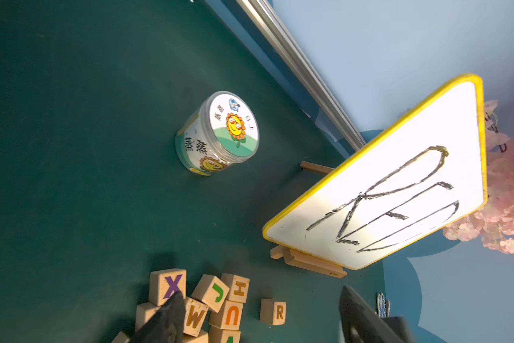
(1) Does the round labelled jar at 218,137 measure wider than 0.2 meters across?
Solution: Nope
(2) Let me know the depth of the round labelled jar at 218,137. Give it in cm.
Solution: It's 22.4 centimeters away.
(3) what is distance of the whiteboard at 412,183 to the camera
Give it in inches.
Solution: About 11.0 inches.
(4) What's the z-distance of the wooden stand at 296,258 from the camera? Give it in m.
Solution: About 0.322 meters.
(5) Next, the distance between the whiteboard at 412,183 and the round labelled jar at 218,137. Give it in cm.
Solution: Roughly 26.7 centimeters in a straight line.
